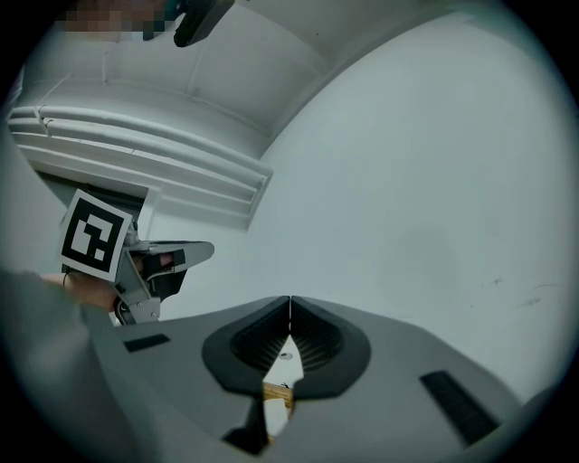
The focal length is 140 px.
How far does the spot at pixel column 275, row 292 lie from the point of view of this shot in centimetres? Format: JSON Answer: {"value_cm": 75.4}
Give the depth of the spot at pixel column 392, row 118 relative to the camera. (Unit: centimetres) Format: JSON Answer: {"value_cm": 35.7}
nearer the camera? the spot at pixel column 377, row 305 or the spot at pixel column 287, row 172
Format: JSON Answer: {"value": "spot at pixel column 377, row 305"}
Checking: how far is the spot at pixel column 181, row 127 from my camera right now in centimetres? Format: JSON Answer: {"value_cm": 100.6}
